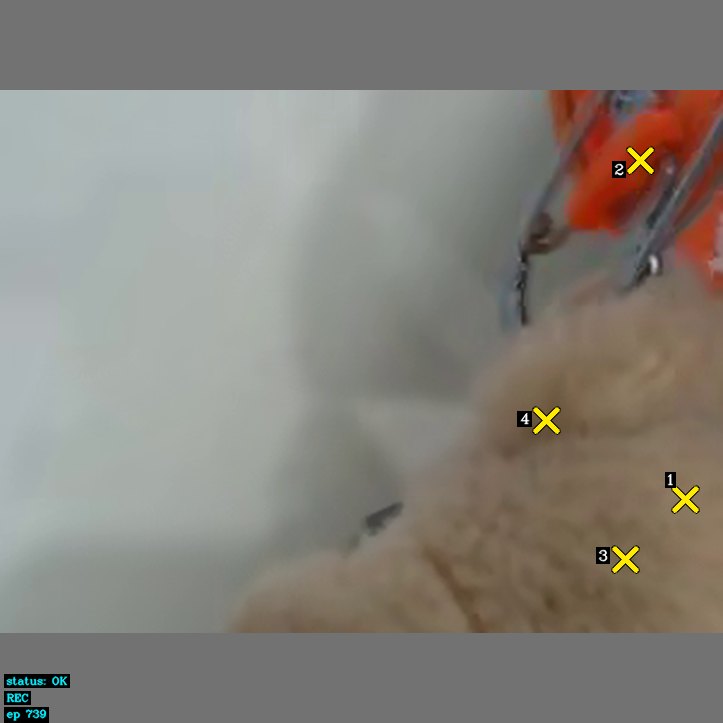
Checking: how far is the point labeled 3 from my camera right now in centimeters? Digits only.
5.7
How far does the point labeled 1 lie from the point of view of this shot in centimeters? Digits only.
5.9
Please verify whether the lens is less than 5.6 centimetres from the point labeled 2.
No.
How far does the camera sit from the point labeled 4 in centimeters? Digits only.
6.4
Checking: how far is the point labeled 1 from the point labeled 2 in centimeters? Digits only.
3.1
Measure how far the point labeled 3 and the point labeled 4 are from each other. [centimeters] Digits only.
1.2
